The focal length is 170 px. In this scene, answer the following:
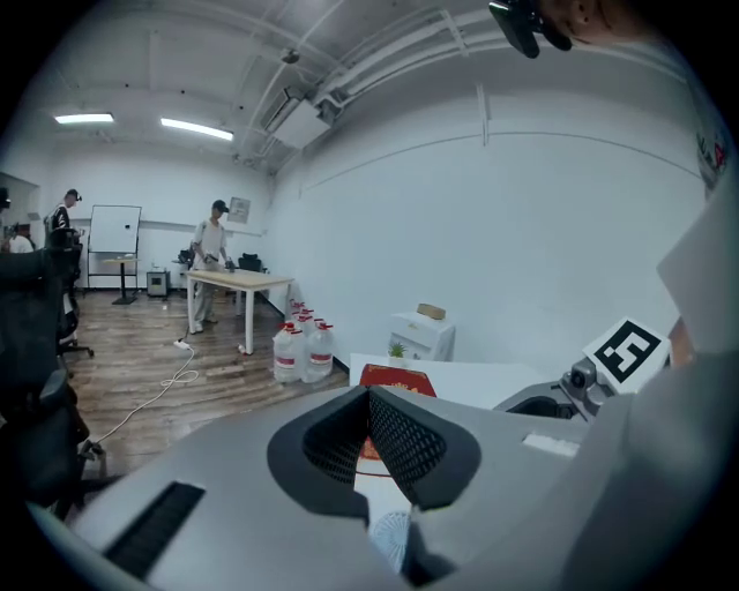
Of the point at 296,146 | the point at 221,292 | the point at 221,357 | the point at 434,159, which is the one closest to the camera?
the point at 434,159

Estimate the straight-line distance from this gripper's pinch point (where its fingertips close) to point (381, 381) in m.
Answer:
0.321

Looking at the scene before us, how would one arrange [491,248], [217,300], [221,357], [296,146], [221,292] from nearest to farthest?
1. [491,248]
2. [221,357]
3. [296,146]
4. [217,300]
5. [221,292]

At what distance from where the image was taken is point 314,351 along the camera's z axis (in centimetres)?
149.8

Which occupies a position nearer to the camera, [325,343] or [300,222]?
[325,343]

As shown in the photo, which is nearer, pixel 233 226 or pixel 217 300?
pixel 217 300

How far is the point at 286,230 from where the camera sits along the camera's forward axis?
9.056ft

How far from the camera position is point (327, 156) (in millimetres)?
2046

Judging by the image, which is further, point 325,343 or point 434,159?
point 325,343

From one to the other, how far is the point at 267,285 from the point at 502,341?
6.850ft

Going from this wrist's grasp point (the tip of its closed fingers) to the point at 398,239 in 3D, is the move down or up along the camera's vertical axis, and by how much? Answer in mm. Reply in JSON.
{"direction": "up", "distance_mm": 510}

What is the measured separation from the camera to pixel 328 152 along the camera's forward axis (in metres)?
2.037

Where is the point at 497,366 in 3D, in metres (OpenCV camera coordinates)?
(0.583, 0.314, 0.667)

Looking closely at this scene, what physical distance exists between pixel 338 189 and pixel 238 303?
2.312 metres

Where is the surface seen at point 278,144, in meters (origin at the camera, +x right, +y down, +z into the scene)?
(-1.716, -2.907, 2.449)

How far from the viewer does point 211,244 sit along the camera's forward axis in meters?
1.767

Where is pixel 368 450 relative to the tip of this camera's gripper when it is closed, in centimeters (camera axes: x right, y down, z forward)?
(-0.9, 17.3, 9.9)

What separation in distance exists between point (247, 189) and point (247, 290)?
3325mm

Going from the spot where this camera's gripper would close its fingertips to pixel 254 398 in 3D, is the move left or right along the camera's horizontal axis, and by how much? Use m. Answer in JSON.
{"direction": "left", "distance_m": 0.881}

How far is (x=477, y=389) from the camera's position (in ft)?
1.573

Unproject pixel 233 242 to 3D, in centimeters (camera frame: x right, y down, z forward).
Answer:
(-306.5, -124.8, 327.1)

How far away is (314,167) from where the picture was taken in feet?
7.405

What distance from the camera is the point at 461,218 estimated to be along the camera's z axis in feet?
3.242

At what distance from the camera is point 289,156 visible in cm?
278.5

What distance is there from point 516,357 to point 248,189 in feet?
16.793

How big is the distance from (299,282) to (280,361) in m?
1.313

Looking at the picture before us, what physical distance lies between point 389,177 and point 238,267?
3.707 meters
